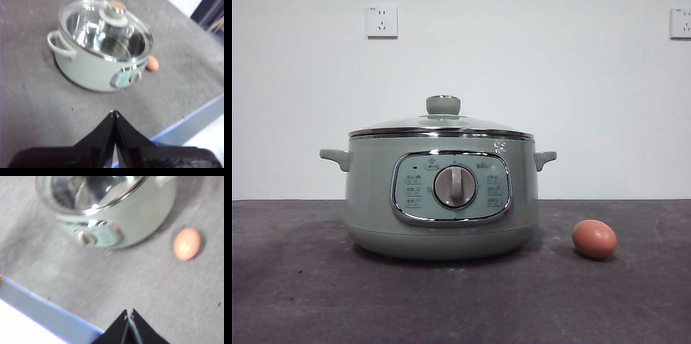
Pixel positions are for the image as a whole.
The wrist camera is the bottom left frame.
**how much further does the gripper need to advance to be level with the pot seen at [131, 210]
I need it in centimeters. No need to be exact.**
Around 22 cm forward.

